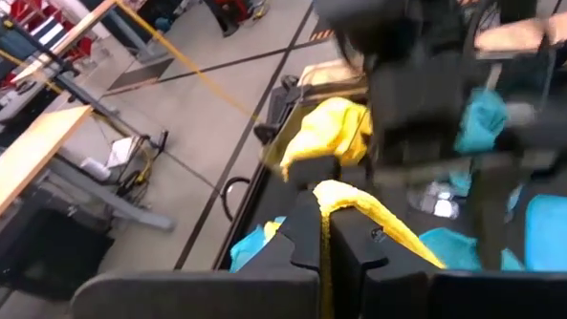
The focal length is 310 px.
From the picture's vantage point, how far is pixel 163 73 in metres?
4.493

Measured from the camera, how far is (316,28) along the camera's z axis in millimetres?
3042

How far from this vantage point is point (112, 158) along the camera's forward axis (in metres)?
3.033

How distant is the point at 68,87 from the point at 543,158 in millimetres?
3045

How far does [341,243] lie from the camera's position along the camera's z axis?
0.074 meters

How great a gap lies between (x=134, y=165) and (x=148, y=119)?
899 mm

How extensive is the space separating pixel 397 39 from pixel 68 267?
2.723 meters

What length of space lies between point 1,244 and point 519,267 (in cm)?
271.3

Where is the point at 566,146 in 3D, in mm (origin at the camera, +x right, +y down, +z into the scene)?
(168, -8, 178)

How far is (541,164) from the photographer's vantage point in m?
0.184

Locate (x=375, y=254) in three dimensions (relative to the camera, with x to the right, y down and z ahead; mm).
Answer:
(19, 19, 63)

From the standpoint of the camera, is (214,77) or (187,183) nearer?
(187,183)

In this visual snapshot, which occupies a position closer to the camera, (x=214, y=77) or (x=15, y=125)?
(x=15, y=125)

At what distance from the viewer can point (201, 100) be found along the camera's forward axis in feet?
10.916

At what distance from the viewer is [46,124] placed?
6.289ft

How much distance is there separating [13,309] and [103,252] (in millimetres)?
824

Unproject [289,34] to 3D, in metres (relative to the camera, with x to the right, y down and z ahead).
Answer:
(0.062, -1.314, 3.250)

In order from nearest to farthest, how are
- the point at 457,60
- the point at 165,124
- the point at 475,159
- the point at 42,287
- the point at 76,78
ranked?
1. the point at 457,60
2. the point at 475,159
3. the point at 42,287
4. the point at 76,78
5. the point at 165,124

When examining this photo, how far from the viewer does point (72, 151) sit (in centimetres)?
285.2

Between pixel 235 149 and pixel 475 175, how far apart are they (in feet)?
7.503

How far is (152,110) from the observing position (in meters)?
3.843

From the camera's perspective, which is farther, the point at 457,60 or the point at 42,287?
the point at 42,287

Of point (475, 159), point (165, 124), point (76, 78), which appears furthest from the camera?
point (165, 124)
